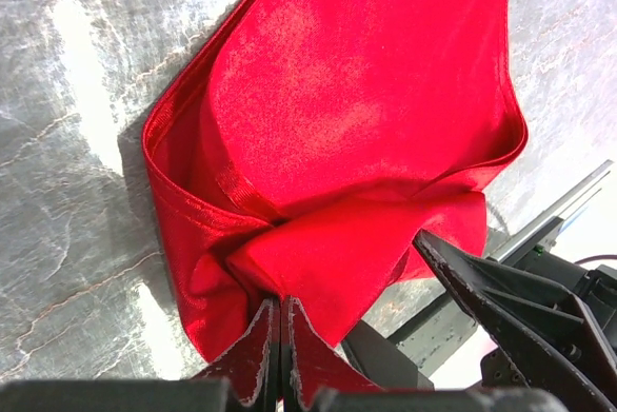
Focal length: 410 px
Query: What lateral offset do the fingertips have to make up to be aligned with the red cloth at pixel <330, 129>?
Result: 0.8 in to the right.
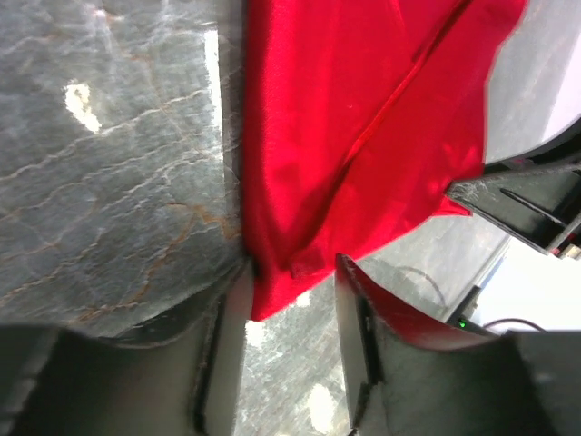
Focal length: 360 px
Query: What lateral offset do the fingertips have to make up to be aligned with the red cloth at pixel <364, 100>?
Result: 1.4 in to the right.
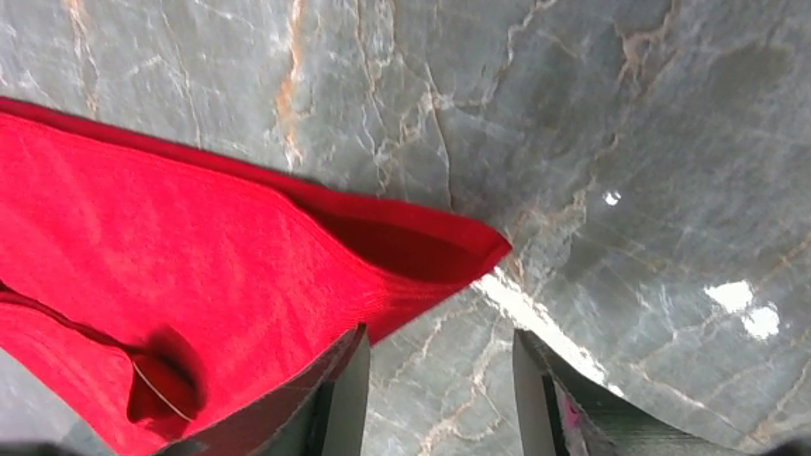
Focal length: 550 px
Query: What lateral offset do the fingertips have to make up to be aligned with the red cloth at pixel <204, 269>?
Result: 4.2 in to the left.
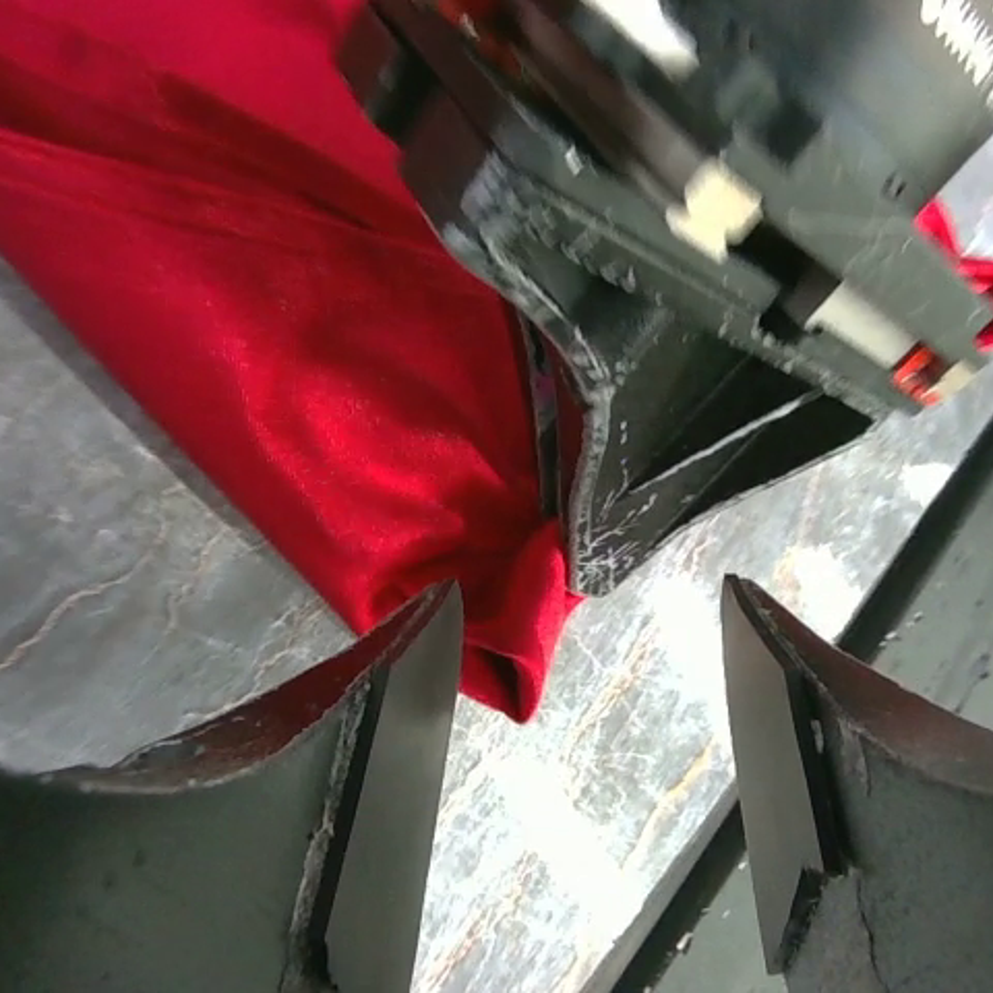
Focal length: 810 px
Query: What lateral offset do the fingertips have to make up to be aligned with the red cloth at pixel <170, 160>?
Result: 2.9 in to the left.
